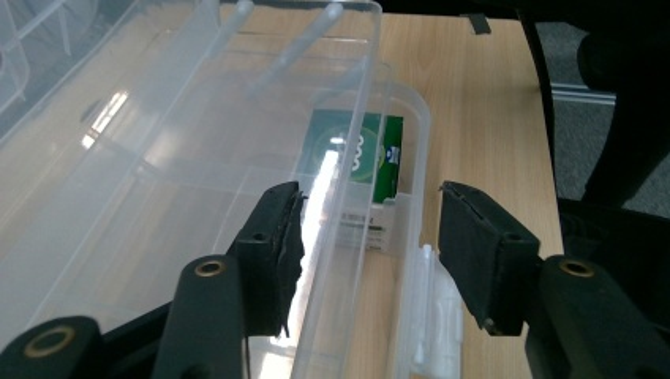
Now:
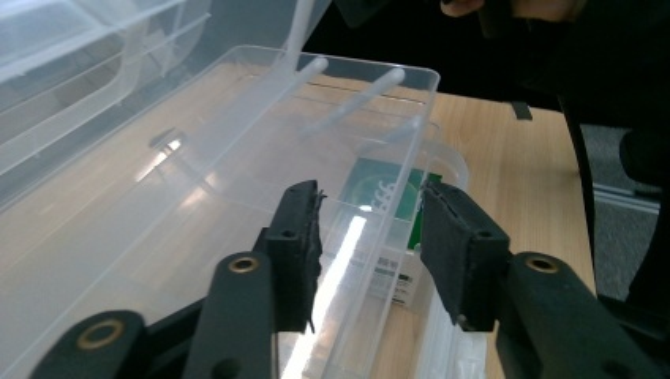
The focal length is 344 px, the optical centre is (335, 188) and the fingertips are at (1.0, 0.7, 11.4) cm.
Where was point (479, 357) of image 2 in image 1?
[455, 293]
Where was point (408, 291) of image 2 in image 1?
[383, 239]
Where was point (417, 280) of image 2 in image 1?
[391, 229]
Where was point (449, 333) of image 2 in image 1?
[426, 273]
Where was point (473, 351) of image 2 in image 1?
[449, 288]
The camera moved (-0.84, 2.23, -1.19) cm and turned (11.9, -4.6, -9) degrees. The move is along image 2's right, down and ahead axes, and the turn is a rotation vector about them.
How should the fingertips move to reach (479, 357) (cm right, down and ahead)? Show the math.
In image 1: (455, 293)
Lens distortion: small
Corrected for the turn = (455, 293) rotated by (-11.9, 4.6, 9) degrees = (474, 406)
Disparity in y = 406 - 357 = 49 px
Pixels from centre = 406 - 188 = 218 px
Depth = (focal length × move down - pixels from centre × move ahead) / disparity = (344 × 2.23 - 218 × (-1.19)) / 49 = (767.12 - (-259.42)) / 49 = 1026.54 / 49 = 20.9 cm
Right of the camera = (x - centre x) × depth / focal length = (479 - 335) × 20.9 / 344 = 8.7 cm
Down from the camera = (y - centre y) × depth / focal length = (357 - 188) × 20.9 / 344 = 10.3 cm
Offset = (right, down, depth) - fingertips = (8.7, 10.3, 20.9) - (1.0, 0.7, 11.4) = (7.7, 9.6, 9.5) cm
Between the fingers? no
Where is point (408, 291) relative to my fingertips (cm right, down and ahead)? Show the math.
In image 1: (383, 239)
Lens distortion: small
Corrected for the turn = (383, 239) rotated by (-11.9, 4.6, 9) degrees = (400, 326)
Disparity in y = 326 - 291 = 35 px
Pixels from centre = 326 - 188 = 138 px
Depth = (focal length × move down - pixels from centre × move ahead) / disparity = (344 × 2.23 - 138 × (-1.19)) / 35 = (767.12 - (-164.22)) / 35 = 931.34 / 35 = 26.6 cm
Right of the camera = (x - centre x) × depth / focal length = (408 - 335) × 26.6 / 344 = 5.6 cm
Down from the camera = (y - centre y) × depth / focal length = (291 - 188) × 26.6 / 344 = 8.0 cm
Offset = (right, down, depth) - fingertips = (5.6, 8.0, 26.6) - (1.0, 0.7, 11.4) = (4.6, 7.3, 15.2) cm
Between the fingers? no
